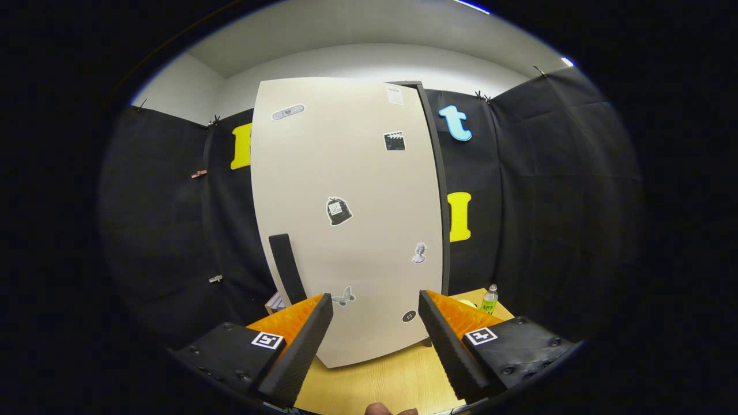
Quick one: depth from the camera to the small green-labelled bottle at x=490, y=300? 584 millimeters
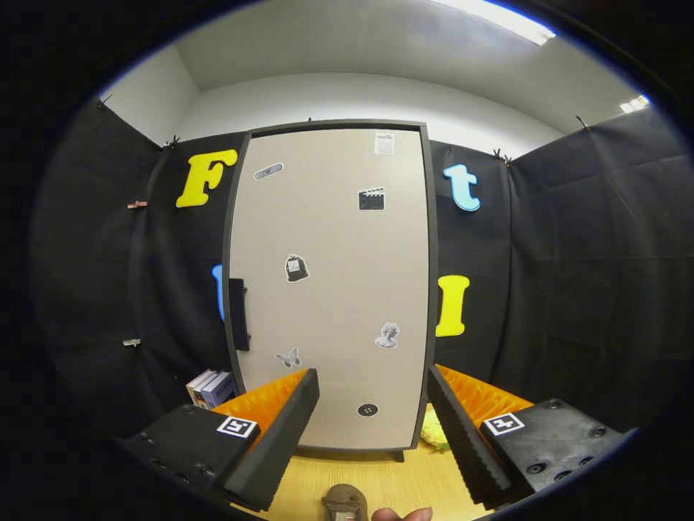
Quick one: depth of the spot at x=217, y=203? 900 millimeters
